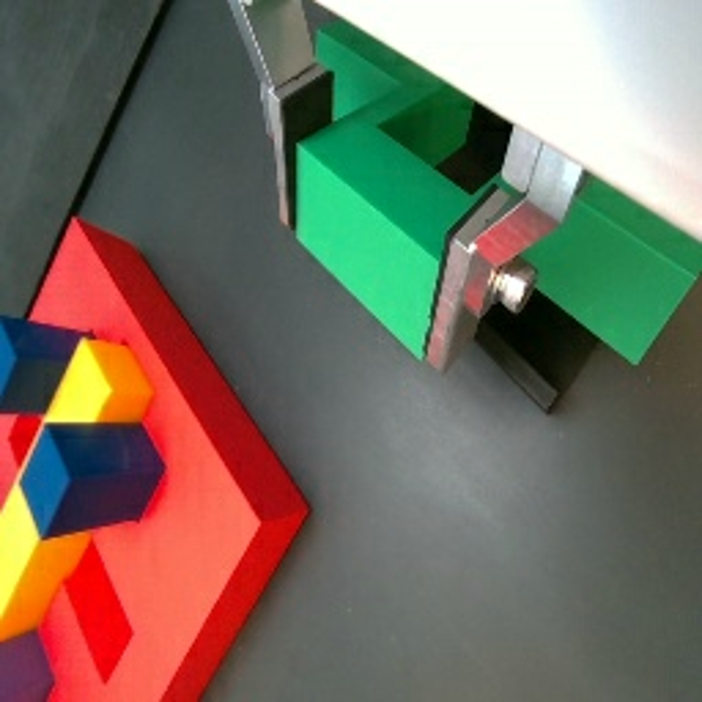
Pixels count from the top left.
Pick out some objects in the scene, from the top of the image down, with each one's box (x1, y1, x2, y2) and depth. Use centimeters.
- red board: [30, 219, 307, 702], 23.4 cm
- blue block: [0, 315, 88, 414], 23.6 cm
- yellow block: [44, 340, 154, 422], 23.8 cm
- blue block: [19, 425, 165, 537], 20.3 cm
- yellow block: [0, 485, 90, 642], 25.9 cm

